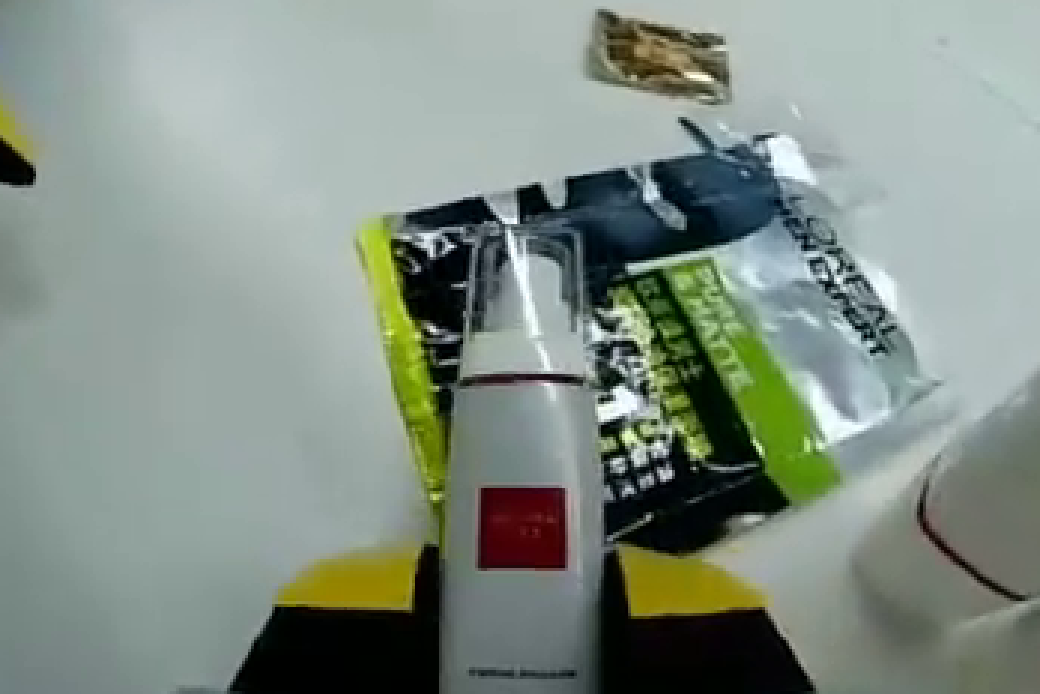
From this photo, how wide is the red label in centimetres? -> 1.5
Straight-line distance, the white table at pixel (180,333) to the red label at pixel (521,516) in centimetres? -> 11.2
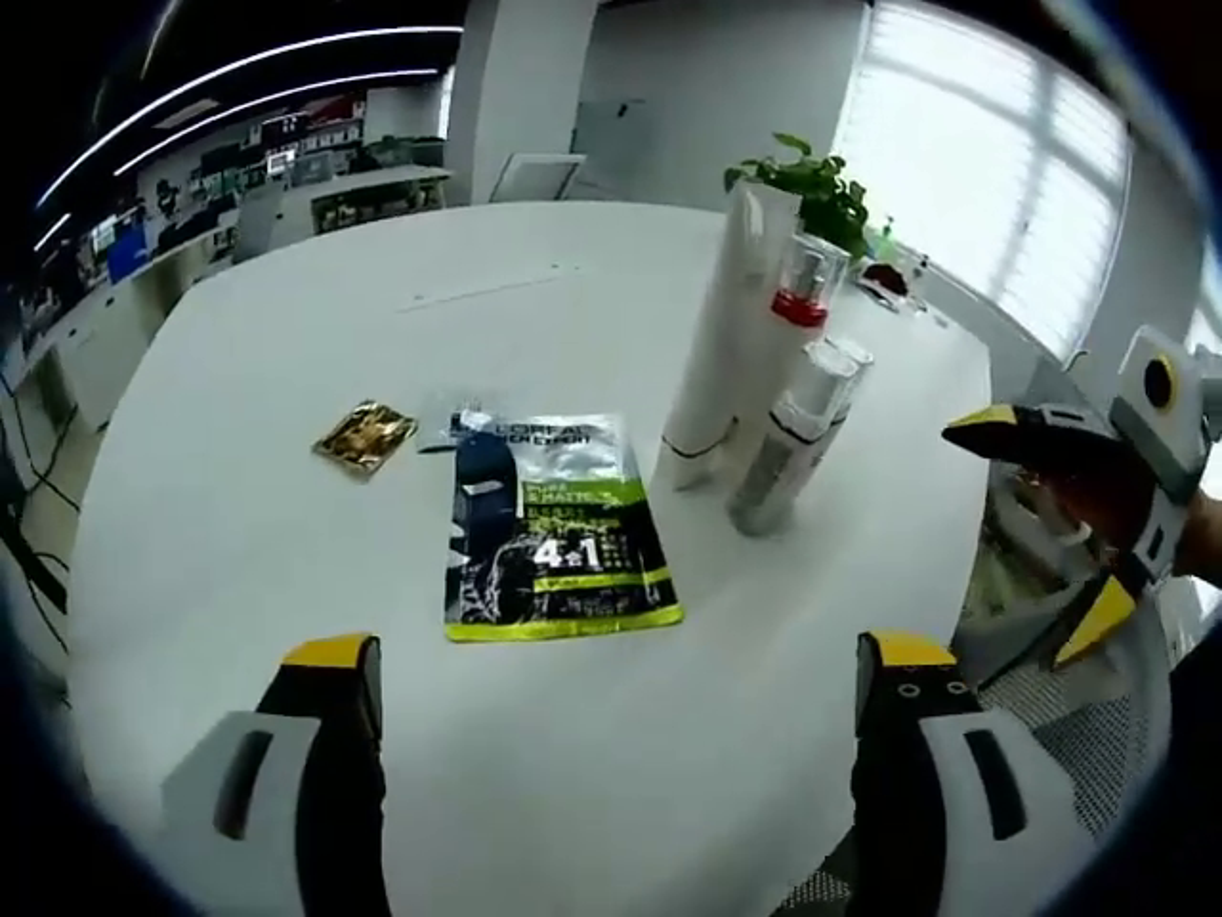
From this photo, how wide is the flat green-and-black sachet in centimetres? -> 11.8
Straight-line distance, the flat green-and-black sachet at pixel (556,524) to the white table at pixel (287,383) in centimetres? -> 29.7
